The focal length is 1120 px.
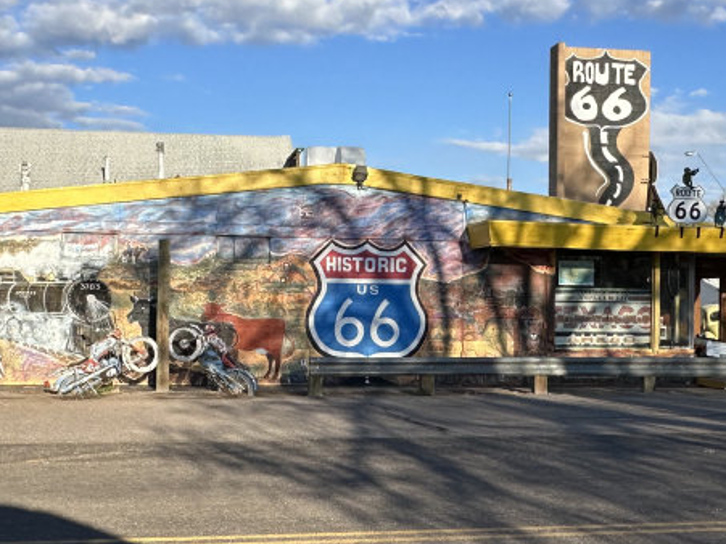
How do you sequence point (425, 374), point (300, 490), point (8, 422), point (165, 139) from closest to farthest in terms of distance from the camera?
point (300, 490)
point (8, 422)
point (425, 374)
point (165, 139)

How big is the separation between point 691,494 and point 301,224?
14960 mm

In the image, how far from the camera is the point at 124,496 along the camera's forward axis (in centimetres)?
1028

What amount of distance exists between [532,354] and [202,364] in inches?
310

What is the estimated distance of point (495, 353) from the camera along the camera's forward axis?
26046 mm

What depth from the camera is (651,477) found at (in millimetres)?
11778

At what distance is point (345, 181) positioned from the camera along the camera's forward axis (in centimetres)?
2474

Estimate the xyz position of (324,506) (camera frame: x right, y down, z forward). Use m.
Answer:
(-0.35, 2.08, 9.91)

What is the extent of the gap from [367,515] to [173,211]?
1539 centimetres

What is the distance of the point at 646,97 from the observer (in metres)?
32.2

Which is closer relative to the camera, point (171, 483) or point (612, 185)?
point (171, 483)

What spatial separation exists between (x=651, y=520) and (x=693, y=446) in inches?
209

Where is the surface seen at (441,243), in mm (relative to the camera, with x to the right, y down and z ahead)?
(1792, -640, 25590)

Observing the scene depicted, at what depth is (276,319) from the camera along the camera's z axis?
24.5 m

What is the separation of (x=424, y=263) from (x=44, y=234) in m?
8.40

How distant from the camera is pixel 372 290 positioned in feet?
82.5

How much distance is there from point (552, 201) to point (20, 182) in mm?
38572

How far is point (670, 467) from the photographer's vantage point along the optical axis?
41.0 feet

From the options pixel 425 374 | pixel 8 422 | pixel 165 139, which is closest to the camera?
pixel 8 422

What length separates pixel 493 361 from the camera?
2302cm

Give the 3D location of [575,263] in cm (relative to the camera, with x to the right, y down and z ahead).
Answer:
(502, -21, 2663)

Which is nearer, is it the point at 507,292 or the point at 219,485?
the point at 219,485

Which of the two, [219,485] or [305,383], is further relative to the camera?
[305,383]
